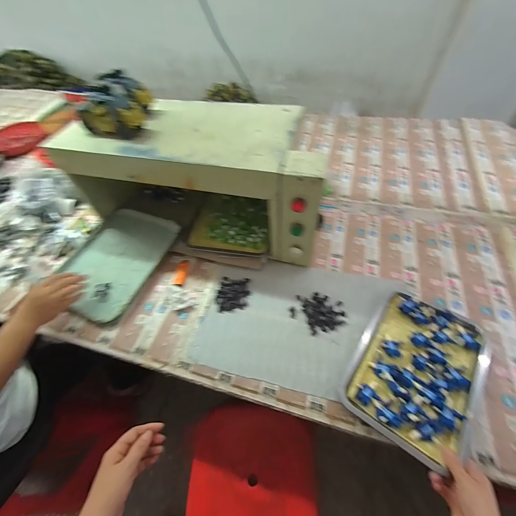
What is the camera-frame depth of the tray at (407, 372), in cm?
49.8
